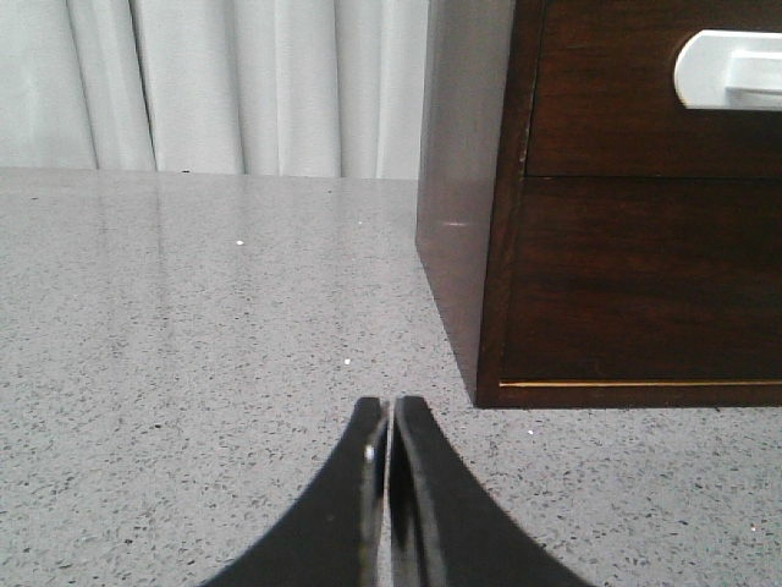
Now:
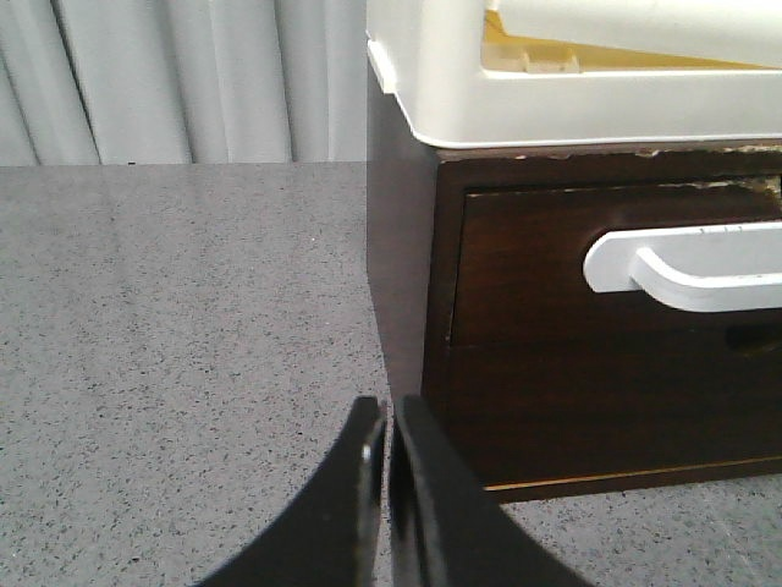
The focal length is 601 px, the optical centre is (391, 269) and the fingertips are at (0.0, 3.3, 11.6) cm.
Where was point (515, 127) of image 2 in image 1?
out of view
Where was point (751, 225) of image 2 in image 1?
out of view
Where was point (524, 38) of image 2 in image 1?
out of view
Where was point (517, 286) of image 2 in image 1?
[600, 97]
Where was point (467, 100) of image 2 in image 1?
out of view
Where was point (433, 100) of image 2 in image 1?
out of view
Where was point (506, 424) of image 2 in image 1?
[583, 292]
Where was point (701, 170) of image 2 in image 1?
out of view
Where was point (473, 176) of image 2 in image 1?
out of view
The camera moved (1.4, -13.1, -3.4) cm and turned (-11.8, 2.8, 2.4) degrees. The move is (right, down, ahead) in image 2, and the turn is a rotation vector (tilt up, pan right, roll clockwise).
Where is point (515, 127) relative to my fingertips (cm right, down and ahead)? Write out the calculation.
In image 1: out of view, so can't triangulate
Estimated depth ≈ 22.9 cm
Right of the camera = (x − centre x) × depth ÷ focal length = (515 − 391) × 22.9 ÷ 601 = 4.7 cm
Down from the camera = (y − centre y) × depth ÷ focal length = (127 − 269) × 22.9 ÷ 601 = -5.4 cm
From the fingertips = (right, down, depth) − fingertips = (4.7, -5.4, 22.9) − (0.0, 3.3, 11.6) = (4.7, -8.7, 11.3) cm
Between the fingers? no
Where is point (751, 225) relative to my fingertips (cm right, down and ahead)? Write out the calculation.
In image 1: out of view, so can't triangulate
Estimated depth ≈ 26.1 cm
Right of the camera ≈ 15.4 cm
Down from the camera ≈ -1.9 cm
From the fingertips = (right, down, depth) − fingertips = (15.4, -1.9, 26.1) − (0.0, 3.3, 11.6) = (15.4, -5.2, 14.5) cm
Between the fingers? no
